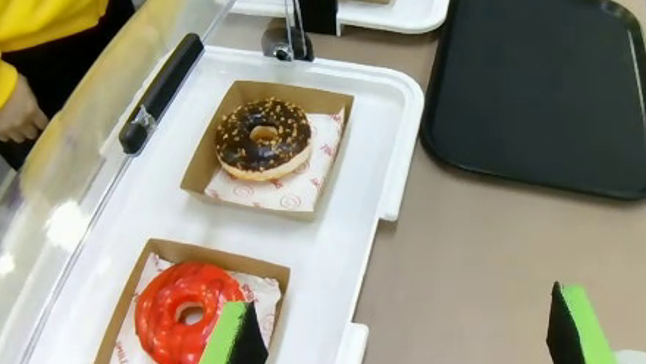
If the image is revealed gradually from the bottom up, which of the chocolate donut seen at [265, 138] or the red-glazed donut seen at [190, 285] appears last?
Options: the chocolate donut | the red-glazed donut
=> the chocolate donut
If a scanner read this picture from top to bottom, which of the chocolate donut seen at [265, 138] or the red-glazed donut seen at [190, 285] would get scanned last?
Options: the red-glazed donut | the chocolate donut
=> the red-glazed donut
